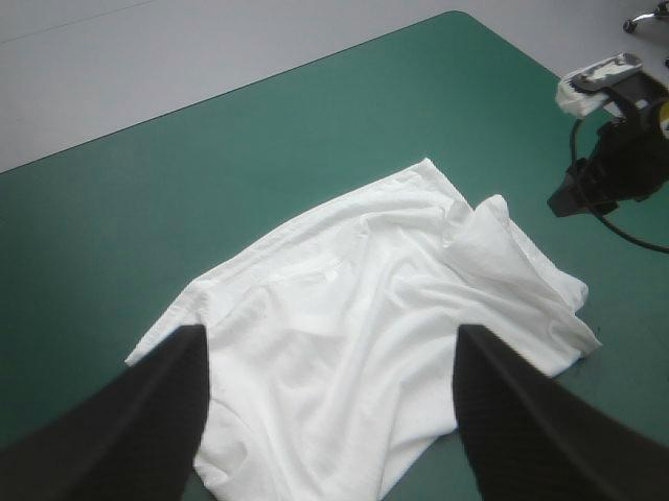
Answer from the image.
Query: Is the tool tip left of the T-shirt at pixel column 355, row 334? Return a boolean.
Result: True
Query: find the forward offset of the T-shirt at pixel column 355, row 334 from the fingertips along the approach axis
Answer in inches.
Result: 14.5in.
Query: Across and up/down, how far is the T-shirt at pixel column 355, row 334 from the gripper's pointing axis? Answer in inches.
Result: Right: 1.1in; down: 9.1in.
